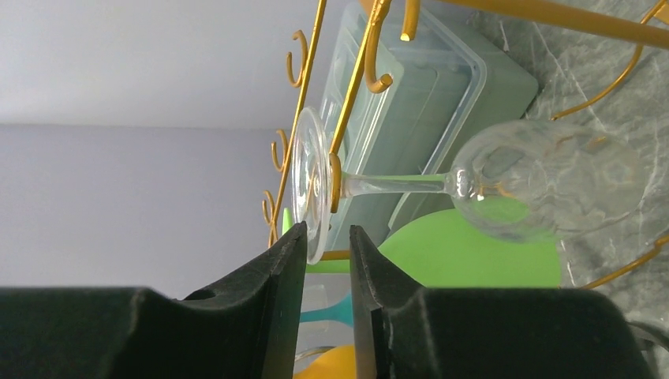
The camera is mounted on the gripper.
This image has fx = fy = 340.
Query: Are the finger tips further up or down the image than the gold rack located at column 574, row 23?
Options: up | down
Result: down
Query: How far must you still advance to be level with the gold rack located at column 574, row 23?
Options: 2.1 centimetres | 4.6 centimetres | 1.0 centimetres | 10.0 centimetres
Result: 10.0 centimetres
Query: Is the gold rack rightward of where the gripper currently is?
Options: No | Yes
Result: Yes
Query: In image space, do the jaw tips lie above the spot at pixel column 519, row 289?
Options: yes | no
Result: yes
